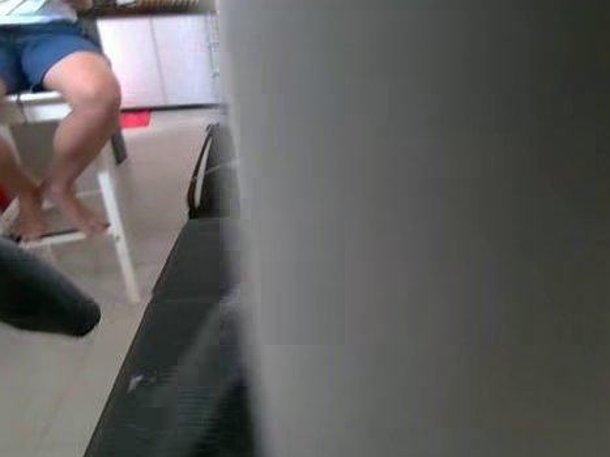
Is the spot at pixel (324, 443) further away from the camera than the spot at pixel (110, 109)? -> No
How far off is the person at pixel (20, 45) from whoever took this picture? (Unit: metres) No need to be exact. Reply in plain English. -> The person at pixel (20, 45) has a depth from the camera of 1.17m.
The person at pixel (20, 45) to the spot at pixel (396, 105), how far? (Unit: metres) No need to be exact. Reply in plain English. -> The real-world distance between the person at pixel (20, 45) and the spot at pixel (396, 105) is approximately 1.33m.
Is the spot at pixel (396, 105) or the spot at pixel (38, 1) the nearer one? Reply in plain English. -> Between the spot at pixel (396, 105) and the spot at pixel (38, 1), the one closer to the camera is the spot at pixel (396, 105).
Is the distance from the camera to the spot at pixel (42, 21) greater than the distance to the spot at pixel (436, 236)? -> Yes
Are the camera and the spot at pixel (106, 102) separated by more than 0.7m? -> Yes
